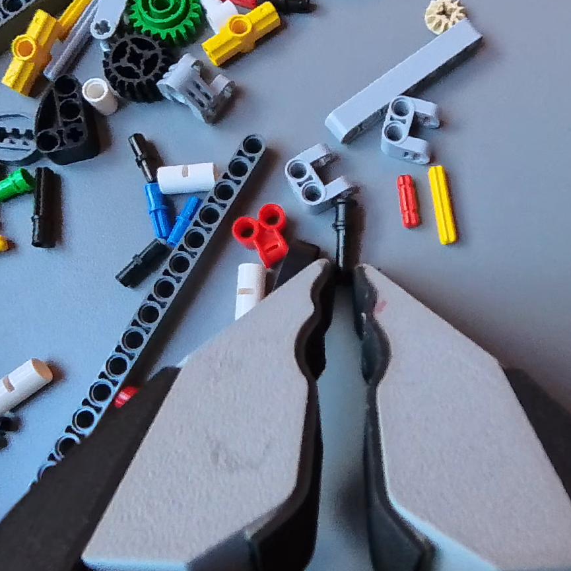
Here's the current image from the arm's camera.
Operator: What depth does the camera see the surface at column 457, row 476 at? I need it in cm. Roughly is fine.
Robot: 7 centimeters.
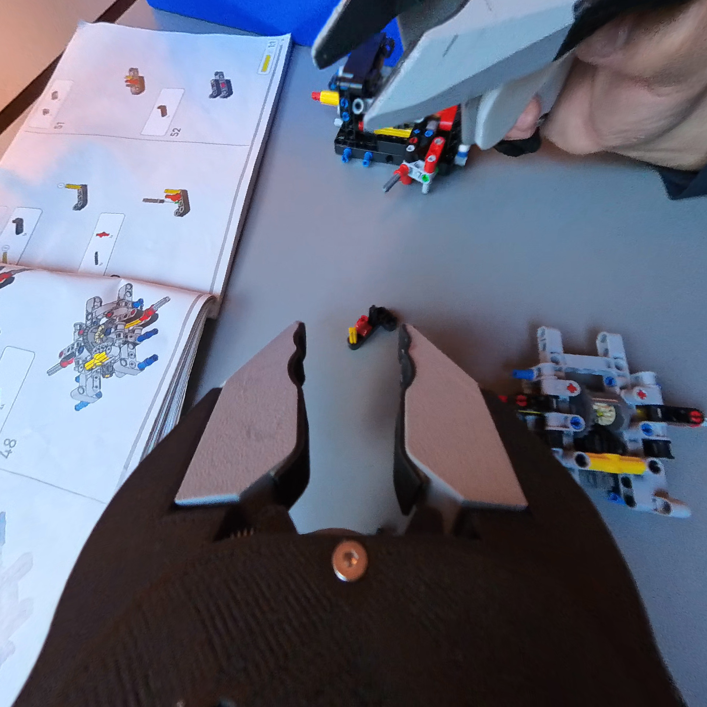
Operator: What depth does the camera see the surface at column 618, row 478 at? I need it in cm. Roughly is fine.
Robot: 14 centimeters.
